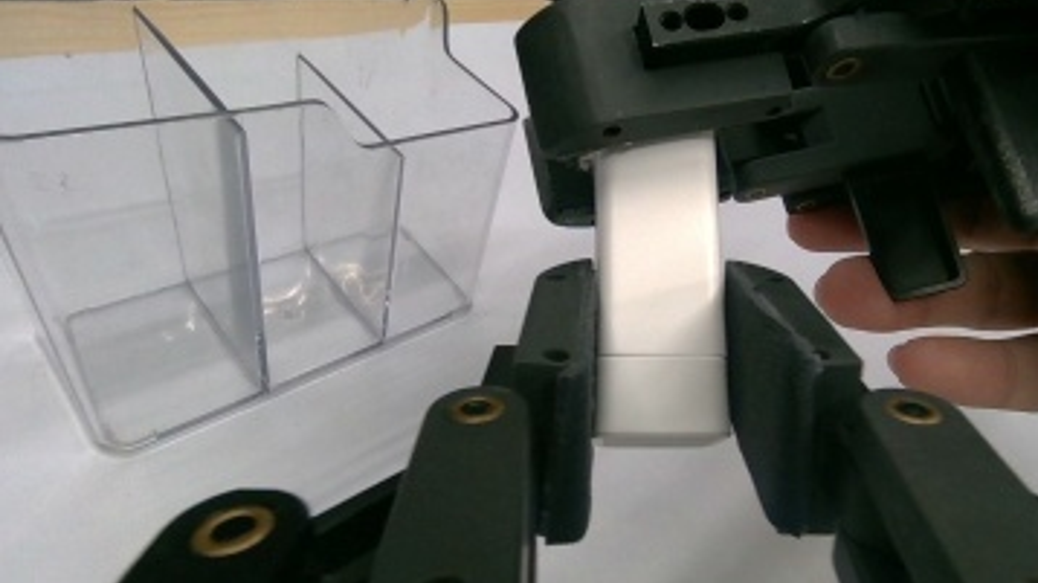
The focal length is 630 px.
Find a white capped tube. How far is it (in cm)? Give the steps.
Pixel: (659, 311)
Edges: (601, 292), (722, 289)
Span in the image = √((722 - 601)² + (292 - 289)²) = 121 px
Real span ≈ 1.8 cm
Distance from the camera = focal length × real span / span in the image = 630 × 1.8 / 121 = 9.4 cm
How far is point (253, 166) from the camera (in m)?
0.143
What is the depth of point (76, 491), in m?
0.162
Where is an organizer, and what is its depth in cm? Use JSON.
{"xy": [218, 253], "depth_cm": 15.1}
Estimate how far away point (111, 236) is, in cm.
13.0
